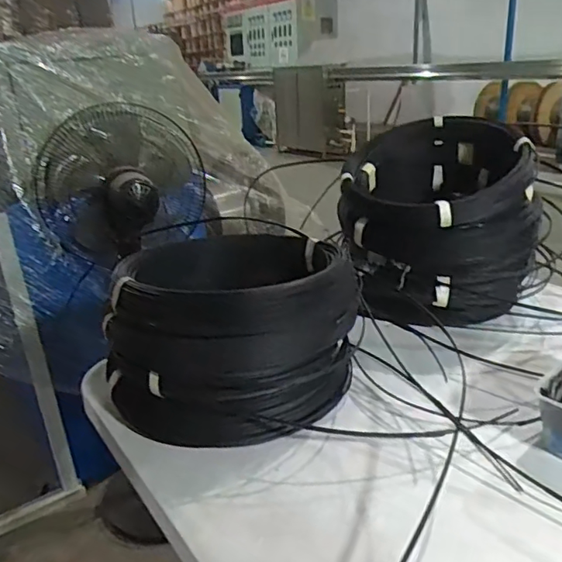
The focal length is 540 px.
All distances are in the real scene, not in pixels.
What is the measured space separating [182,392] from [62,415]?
1053mm

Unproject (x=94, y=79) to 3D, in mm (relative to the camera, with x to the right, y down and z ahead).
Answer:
(-427, -461, 1237)

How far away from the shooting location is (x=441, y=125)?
0.896 metres

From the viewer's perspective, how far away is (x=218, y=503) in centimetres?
52.6

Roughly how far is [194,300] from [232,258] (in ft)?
0.693

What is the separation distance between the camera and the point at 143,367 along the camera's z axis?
1.979 ft

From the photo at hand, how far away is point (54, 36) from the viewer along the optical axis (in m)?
1.170

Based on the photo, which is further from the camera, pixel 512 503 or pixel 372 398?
pixel 372 398

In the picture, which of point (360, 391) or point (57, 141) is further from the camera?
point (57, 141)

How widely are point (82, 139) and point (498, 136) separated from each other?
2.943 ft

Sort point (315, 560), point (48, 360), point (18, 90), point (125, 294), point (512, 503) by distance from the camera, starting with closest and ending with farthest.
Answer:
point (315, 560) < point (512, 503) < point (125, 294) < point (18, 90) < point (48, 360)

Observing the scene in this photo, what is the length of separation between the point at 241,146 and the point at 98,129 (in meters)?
0.441

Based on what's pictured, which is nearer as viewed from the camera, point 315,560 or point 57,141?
point 315,560

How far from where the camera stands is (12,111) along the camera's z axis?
116.1 centimetres

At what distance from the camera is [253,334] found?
0.577 meters

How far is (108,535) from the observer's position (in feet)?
4.663

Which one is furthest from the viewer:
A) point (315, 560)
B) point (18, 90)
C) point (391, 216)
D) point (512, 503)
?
point (18, 90)

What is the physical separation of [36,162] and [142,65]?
341 millimetres

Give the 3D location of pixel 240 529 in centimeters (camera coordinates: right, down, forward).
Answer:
(-3.6, 22.4, 48.7)

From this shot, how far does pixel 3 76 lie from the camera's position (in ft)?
3.730

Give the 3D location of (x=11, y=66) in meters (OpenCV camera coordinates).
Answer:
(-0.577, -0.459, 1.156)

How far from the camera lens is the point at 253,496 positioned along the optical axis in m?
0.534

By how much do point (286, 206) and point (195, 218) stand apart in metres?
0.342
